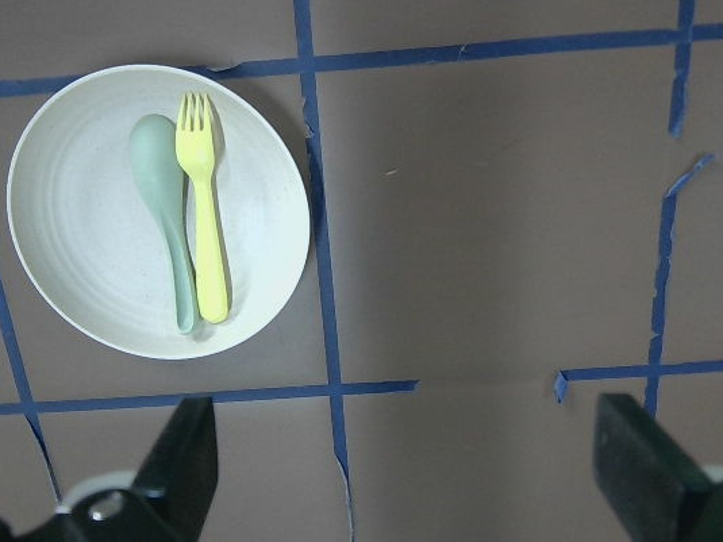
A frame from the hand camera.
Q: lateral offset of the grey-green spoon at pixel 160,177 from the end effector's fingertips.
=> 14.7 centimeters to the left
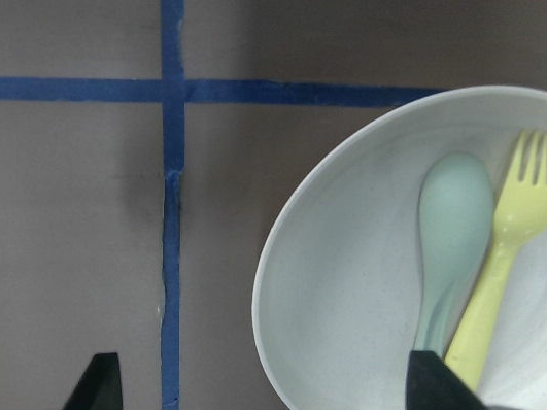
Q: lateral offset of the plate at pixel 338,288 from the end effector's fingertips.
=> 4.4 centimeters to the right
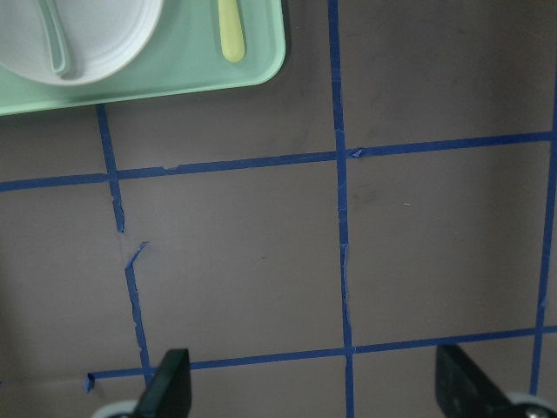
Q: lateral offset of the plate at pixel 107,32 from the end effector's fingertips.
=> 18.0 centimeters to the left
